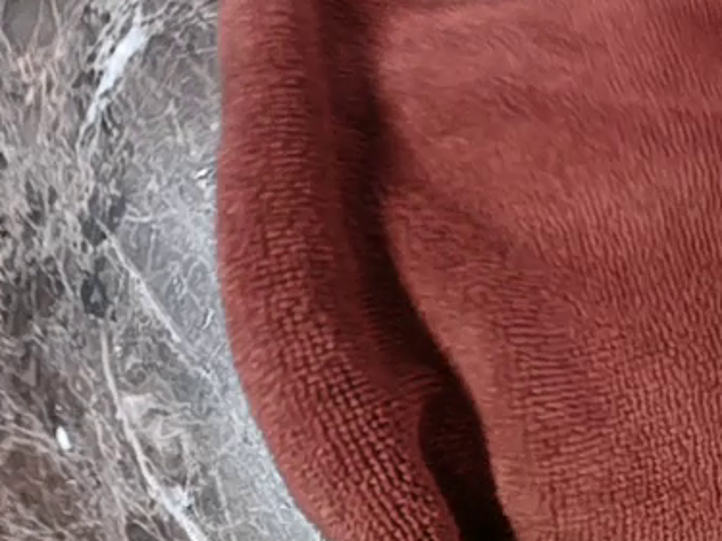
Identify whichever of the spot at pixel <232, 524> and the spot at pixel <713, 257> lies farther from the camera.

the spot at pixel <232, 524>

Pick the farther one: the spot at pixel <547, 258> or the spot at pixel <10, 147>.

the spot at pixel <10, 147>

How far from the camera would you say the spot at pixel <640, 35> is? (in m)

~0.110 m

